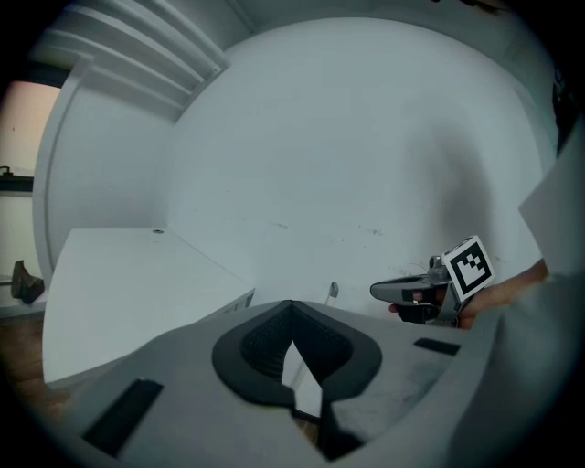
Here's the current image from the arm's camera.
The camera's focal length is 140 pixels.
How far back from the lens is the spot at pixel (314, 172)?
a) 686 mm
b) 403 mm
b)
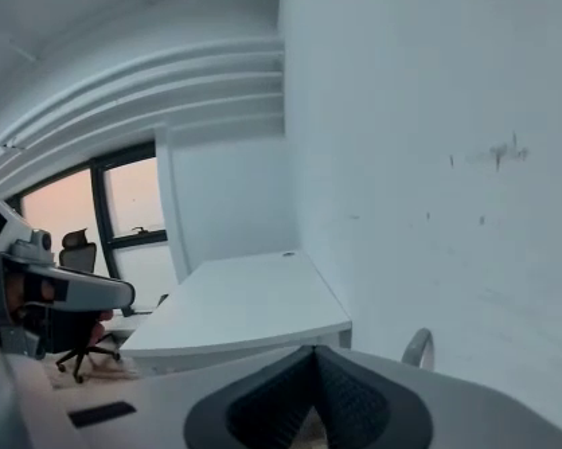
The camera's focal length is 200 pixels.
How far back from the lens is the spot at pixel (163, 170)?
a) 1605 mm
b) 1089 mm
a)
